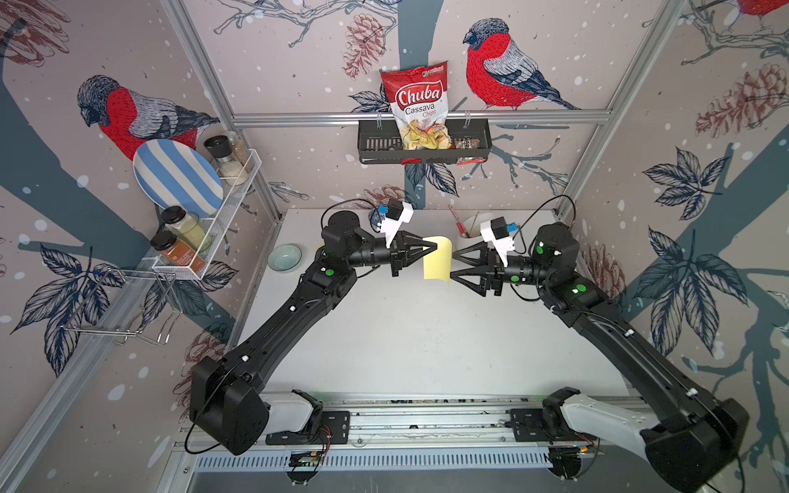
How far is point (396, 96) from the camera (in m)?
0.810
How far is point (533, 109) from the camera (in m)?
0.968
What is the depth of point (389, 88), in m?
0.798
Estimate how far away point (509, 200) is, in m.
1.255
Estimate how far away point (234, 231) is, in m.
1.011
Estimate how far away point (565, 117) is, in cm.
95.5
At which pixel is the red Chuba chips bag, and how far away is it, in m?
(417, 94), 0.809 m
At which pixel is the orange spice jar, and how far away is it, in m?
(166, 243), 0.599 m
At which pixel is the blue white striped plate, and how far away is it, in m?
(168, 173), 0.706 m
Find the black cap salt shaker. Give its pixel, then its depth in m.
(220, 148), 0.797 m
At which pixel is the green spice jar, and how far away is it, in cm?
(185, 225), 65.2 cm
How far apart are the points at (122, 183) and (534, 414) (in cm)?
109.2
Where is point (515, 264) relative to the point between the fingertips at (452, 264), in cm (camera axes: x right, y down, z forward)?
11.5, -0.5, -5.1
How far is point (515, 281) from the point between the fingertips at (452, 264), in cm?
12.8
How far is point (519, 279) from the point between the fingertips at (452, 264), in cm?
13.6
